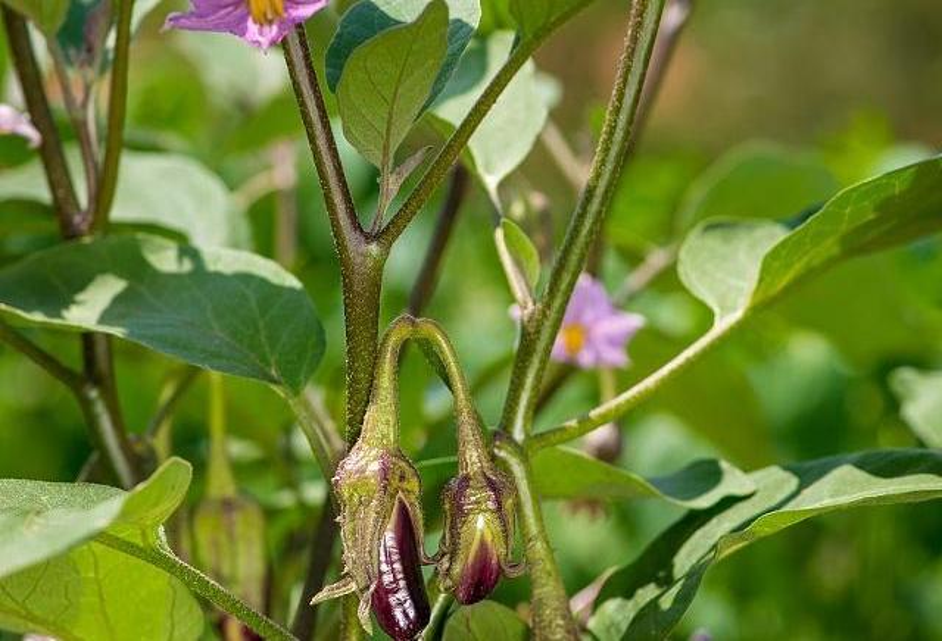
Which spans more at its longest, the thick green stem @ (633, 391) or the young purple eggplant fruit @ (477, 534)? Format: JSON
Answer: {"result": "thick green stem"}
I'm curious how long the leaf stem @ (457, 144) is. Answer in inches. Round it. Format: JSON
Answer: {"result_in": 3}
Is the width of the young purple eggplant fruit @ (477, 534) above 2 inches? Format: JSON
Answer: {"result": false}
